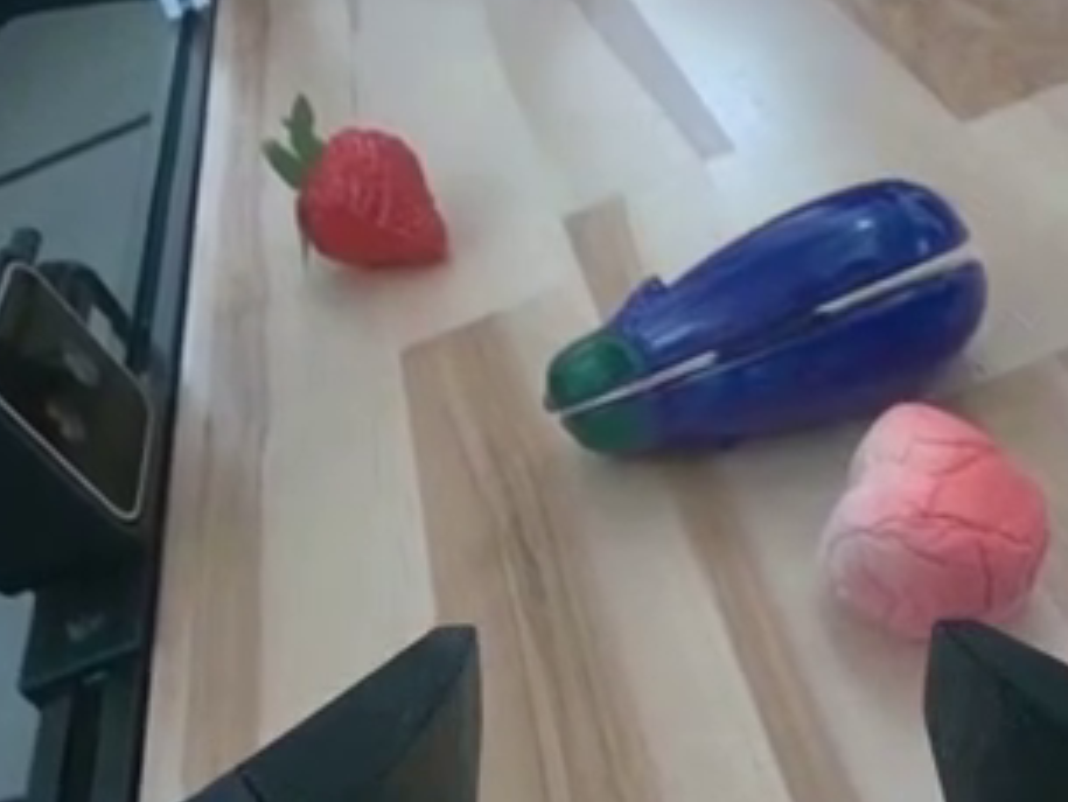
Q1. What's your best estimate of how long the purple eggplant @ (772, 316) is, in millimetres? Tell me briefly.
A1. 71 millimeters or so.

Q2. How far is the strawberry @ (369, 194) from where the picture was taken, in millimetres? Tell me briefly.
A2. Its depth is about 259 millimeters.

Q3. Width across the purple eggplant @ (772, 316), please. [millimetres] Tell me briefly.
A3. I'd estimate 32 millimeters.

